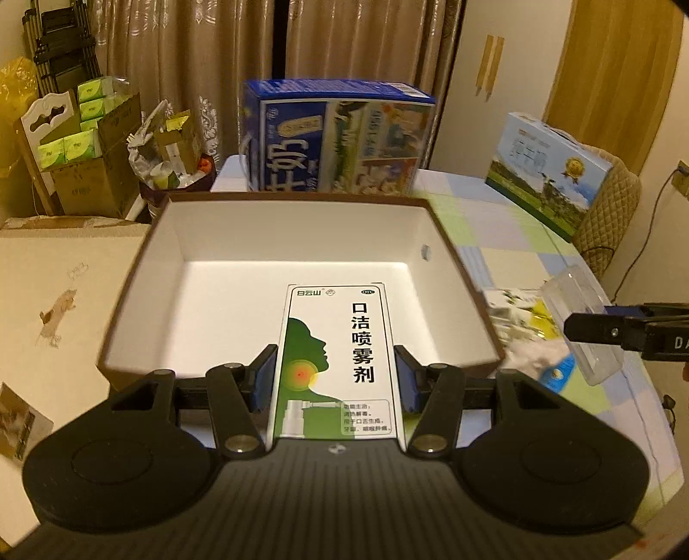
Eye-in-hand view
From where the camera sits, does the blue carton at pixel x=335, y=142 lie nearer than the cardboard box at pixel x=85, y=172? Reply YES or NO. YES
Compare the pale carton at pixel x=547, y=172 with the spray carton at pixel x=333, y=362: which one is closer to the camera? The spray carton is closer to the camera.
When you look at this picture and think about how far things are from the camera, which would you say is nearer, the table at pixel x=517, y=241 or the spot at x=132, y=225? Looks like the table at pixel x=517, y=241.
